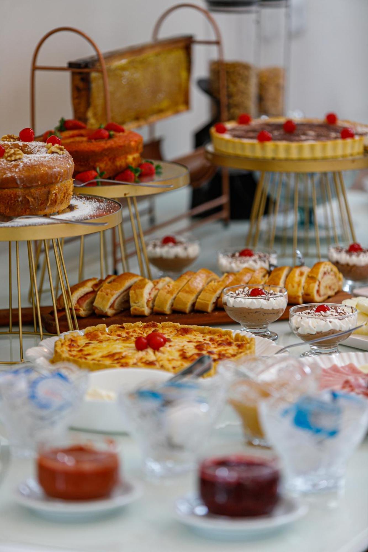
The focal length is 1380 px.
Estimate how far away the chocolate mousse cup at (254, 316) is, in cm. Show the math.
Opposite edges: (222, 303), (287, 303)
Physical size ≈ 19.5 cm
Size in the image = 287 − 222 = 65 px
Depth = focal length × physical size ÷ size in the image = 1380 × 19.5 ÷ 65 = 414.0 cm
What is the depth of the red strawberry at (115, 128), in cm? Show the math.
Opposite edges: (104, 127), (125, 130)
Physical size ≈ 7.9 cm
Size in the image = √((125 − 104)² + (130 − 127)²) = 21 px
Depth = focal length × physical size ÷ size in the image = 1380 × 7.9 ÷ 21 = 519.1 cm
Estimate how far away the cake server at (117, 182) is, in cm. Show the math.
Opposite edges: (73, 184), (172, 184)
Physical size ≈ 32.1 cm
Size in the image = 172 − 73 = 99 px
Depth = focal length × physical size ÷ size in the image = 1380 × 32.1 ÷ 99 = 447.5 cm
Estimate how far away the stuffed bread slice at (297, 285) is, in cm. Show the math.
Opposite edges: (300, 266), (291, 304)
Physical size ≈ 13.4 cm
Size in the image = √((300 − 291)² + (304 − 266)²) = 39 px
Depth = focal length × physical size ÷ size in the image = 1380 × 13.4 ÷ 39 = 474.2 cm
